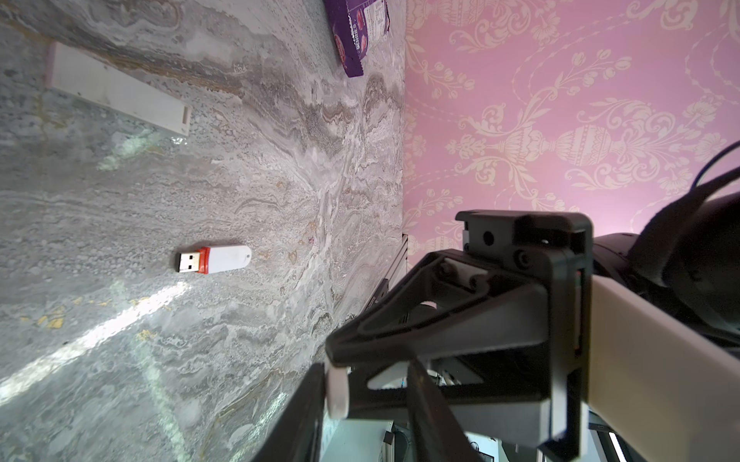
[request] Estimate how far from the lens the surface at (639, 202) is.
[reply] ~56.2 centimetres.
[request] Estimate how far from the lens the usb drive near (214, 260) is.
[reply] ~18.3 centimetres.
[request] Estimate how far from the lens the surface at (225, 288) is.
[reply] ~20.3 centimetres.
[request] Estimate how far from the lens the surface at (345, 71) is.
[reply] ~32.2 centimetres.
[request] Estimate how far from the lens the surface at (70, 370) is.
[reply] ~12.5 centimetres.
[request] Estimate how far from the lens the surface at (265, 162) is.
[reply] ~22.9 centimetres.
